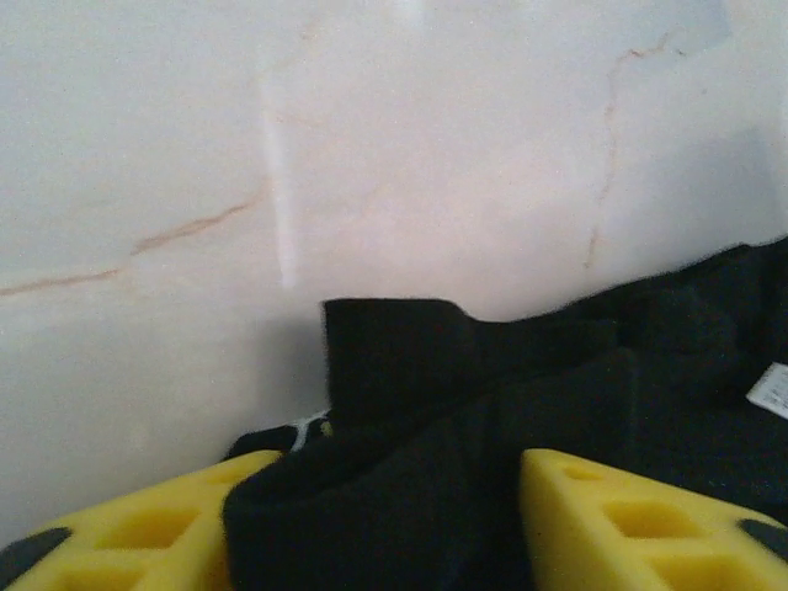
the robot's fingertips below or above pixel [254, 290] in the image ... below
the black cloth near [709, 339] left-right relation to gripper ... right
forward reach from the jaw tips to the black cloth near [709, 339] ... 3.0in
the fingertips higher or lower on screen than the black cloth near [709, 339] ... lower
